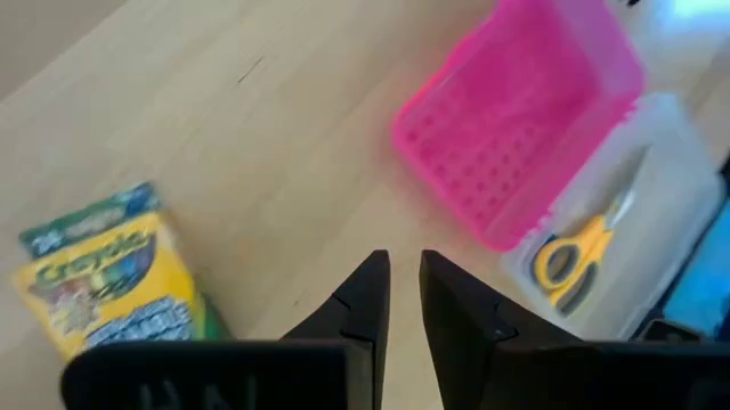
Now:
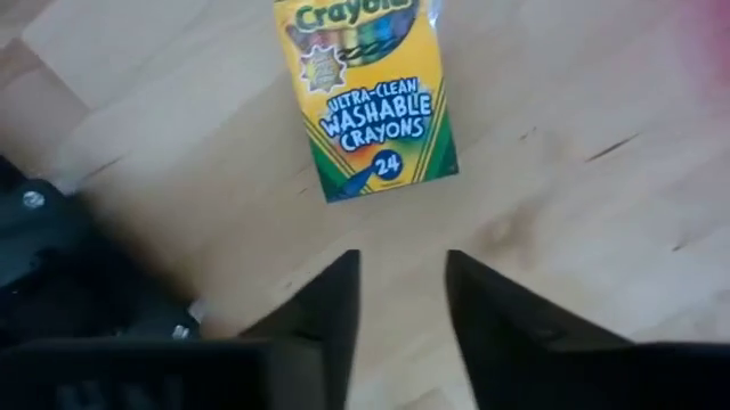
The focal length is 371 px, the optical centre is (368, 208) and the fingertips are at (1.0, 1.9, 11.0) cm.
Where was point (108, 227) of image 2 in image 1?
out of view
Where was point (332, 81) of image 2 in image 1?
[87, 320]
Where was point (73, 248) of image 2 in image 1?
out of view
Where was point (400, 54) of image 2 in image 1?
[149, 281]
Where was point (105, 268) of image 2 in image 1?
out of view
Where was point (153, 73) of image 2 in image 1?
out of view
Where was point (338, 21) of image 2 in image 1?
[81, 270]
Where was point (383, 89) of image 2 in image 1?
[139, 313]
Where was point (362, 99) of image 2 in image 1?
[120, 327]
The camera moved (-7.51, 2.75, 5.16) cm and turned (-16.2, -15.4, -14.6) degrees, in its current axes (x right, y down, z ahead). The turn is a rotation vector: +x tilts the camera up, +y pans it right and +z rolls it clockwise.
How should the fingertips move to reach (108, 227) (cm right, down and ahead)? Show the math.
Match in image 1: out of view, so can't triangulate
Estimated depth ≈ 22.5 cm
Right of the camera = (x − centre x) × depth / focal length = (108 − 368) × 22.5 / 371 = -15.8 cm
Down from the camera = (y − centre y) × depth / focal length = (227 − 208) × 22.5 / 371 = 1.2 cm
From the fingertips = (right, down, depth) − fingertips = (-15.8, 1.2, 22.5) − (1.0, 1.9, 11.0) = (-16.8, -0.7, 11.5) cm
If I closed now, would that point be between the fingertips? no
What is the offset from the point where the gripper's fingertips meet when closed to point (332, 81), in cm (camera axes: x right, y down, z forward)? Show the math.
Match in image 1: (87, 320)
Lens distortion: small
With the camera's turn undone = (87, 320) rotated by (16.2, 15.4, 14.6) degrees = (220, 154)
Shift in x = 220 − 332 = -112 px
Pixels from centre = 220 − 368 = -148 px
Depth = (focal length × move right − pixels from centre × move ahead) / shift = (371 × (-7.51) − (-148) × 5.16) / (-112) = (-2786.21 − (-763.68)) / (-112) = -2022.53 / (-112) = 18.1 cm
Right of the camera = (x − centre x) × depth / focal length = (332 − 368) × 18.1 / 371 = -1.8 cm
Down from the camera = (y − centre y) × depth / focal length = (81 − 208) × 18.1 / 371 = -6.2 cm
From the fingertips = (right, down, depth) − fingertips = (-1.8, -6.2, 18.1) − (1.0, 1.9, 11.0) = (-2.8, -8.1, 7.1) cm
If I closed now, would that point be between the fingertips? no
